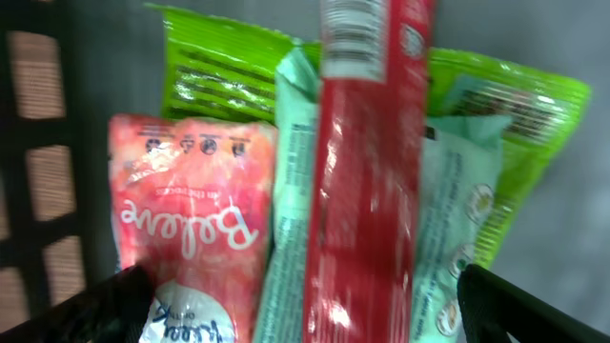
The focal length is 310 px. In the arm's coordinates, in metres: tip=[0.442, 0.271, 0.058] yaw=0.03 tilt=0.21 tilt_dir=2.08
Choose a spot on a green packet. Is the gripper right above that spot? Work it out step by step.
Green packet: at (456, 152)
Spot straight below the gripper: (302, 281)
Offset right in the image ~ 0.045 m
Offset up in the image ~ 0.039 m
Image right, in the arm's axes = (cos(yaw), sin(yaw)) = (cos(0.03), sin(0.03)) = (1.000, 0.030)
Image up, in the arm's axes = (-sin(yaw), cos(yaw)) = (-0.030, 1.000)
Move = offset right * image right + offset up * image up = 0.045 * (1.000, 0.030) + 0.039 * (-0.030, 1.000) = (0.044, 0.040) m
New position = tip + move = (0.442, 0.271) + (0.044, 0.040) = (0.486, 0.311) m
Distance to move = sqrt(0.044**2 + 0.040**2) = 0.059 m
Lined up (within 0.02 m)? 0.059 >= 0.02, so no
